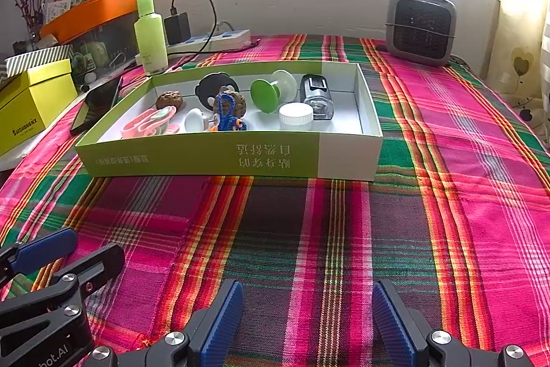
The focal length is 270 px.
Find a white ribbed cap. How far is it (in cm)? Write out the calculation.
Location: (296, 114)
Endpoints: (279, 114), (313, 114)
Span in pixels = 313 − 279 = 34 px
Real span ≈ 2.6 cm
Depth = focal length × real span / span in pixels = 270 × 2.6 / 34 = 20.6 cm
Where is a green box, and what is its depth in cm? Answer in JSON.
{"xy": [344, 151], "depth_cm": 15.5}
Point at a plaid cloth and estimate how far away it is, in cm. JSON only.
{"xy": [484, 235], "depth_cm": 14.3}
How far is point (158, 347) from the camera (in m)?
0.066
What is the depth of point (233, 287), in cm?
10.6
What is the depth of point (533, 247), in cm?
13.5
